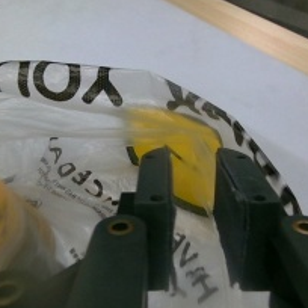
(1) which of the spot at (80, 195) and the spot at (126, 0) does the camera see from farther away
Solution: the spot at (126, 0)
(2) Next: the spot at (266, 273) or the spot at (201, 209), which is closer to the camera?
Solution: the spot at (266, 273)
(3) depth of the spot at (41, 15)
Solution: ~401 mm
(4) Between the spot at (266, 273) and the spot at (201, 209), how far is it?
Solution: ~139 mm
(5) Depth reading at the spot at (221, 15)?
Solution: ~380 mm
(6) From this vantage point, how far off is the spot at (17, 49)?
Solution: ~363 mm
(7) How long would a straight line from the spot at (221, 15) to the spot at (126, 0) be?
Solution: ~116 mm
